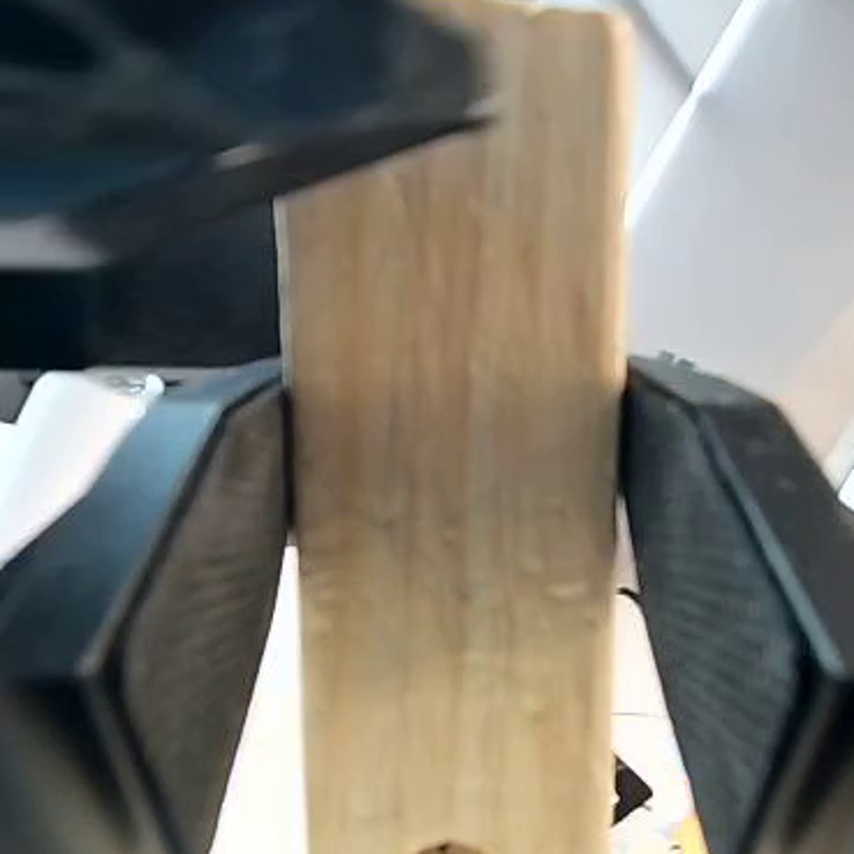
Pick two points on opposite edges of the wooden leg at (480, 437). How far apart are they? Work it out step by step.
Actual size ≈ 4.0 cm
Edges: (296, 432), (615, 441)
Size in the image = sqrt((615 - 296)^2 + (441 - 432)^2) = 319 px
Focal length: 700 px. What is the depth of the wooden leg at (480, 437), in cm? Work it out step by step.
Depth = focal length * actual size / size in the image = 700 * 4.0 / 319 = 8.8 cm
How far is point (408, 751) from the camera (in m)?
0.091
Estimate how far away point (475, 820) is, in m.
0.092
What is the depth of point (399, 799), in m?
0.092
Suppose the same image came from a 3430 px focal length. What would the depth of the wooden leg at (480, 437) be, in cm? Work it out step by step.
Depth = focal length * actual size / size in the image = 3430 * 4.0 / 319 = 43.0 cm
